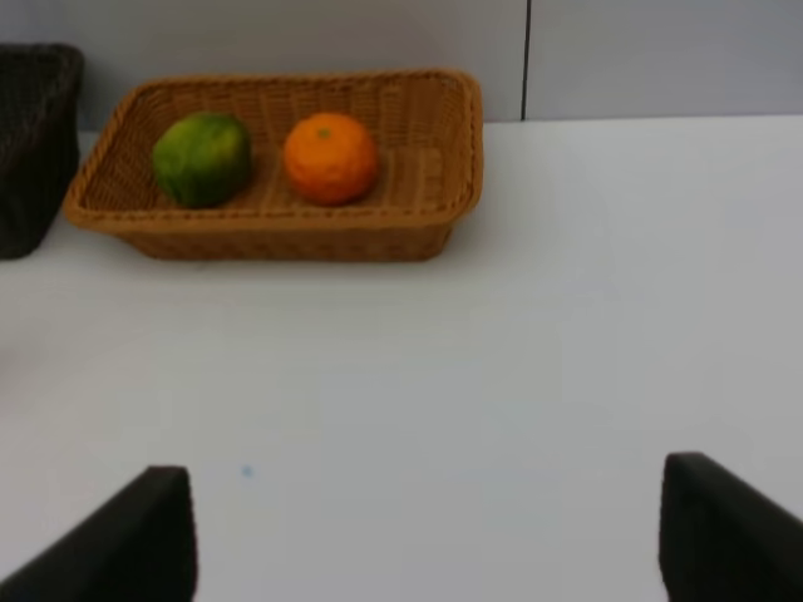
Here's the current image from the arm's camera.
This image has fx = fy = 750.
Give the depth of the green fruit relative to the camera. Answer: 56.7 cm
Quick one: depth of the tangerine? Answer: 56.4 cm
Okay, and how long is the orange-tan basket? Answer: 29.3 cm
